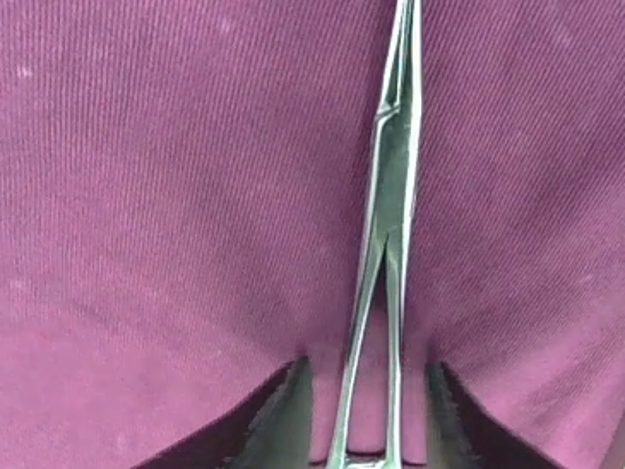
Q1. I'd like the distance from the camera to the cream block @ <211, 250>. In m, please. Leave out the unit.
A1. Not found.

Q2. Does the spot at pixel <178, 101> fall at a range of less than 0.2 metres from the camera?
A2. Yes.

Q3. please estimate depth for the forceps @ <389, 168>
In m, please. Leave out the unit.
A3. 0.118

